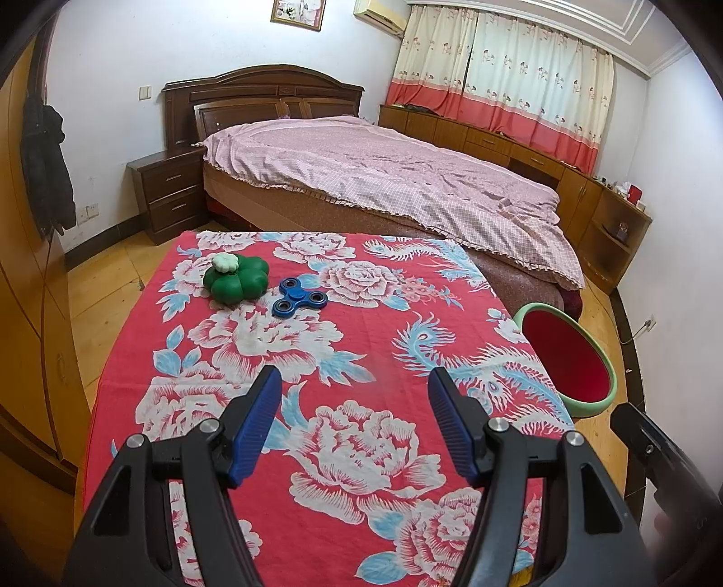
The table seen at (362, 343) and the blue fidget spinner seen at (299, 300) are 3.9 inches apart.
The camera is separated from the table seen at (362, 343) by 12.5 inches.
The image puts point (491, 107) at a depth of 92.9 inches.
In this image, the depth of point (358, 176) is roughly 39.2 inches.
Of the pair point (239, 389) and the blue fidget spinner seen at (299, 300), the one farther out is the blue fidget spinner seen at (299, 300).
The estimated depth of the green clover-shaped toy seen at (236, 280) from the camera is 13.1 inches.
As the crow flies, point (217, 357) to point (491, 107) is 138.3 inches.
The scene depth at point (356, 344) is 12.4 inches.
